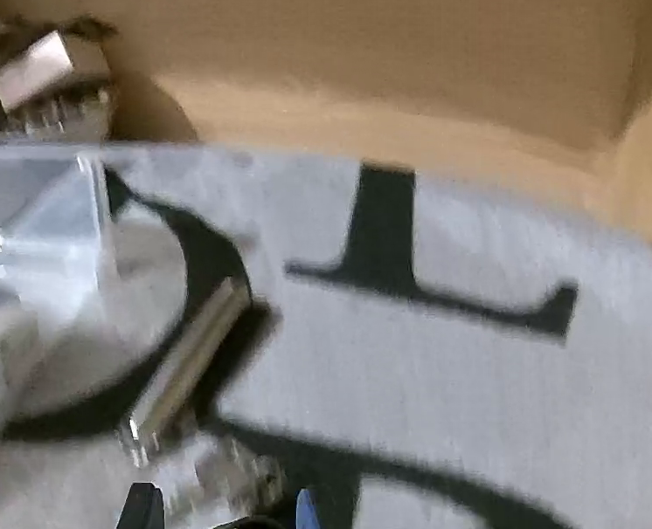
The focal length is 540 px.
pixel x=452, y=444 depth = 220 mm
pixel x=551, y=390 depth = 252 mm
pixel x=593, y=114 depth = 409 mm
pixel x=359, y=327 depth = 274 mm
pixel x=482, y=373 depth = 257 mm
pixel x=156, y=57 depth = 429 mm
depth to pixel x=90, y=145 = 400 mm
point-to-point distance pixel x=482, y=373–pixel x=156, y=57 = 363 mm
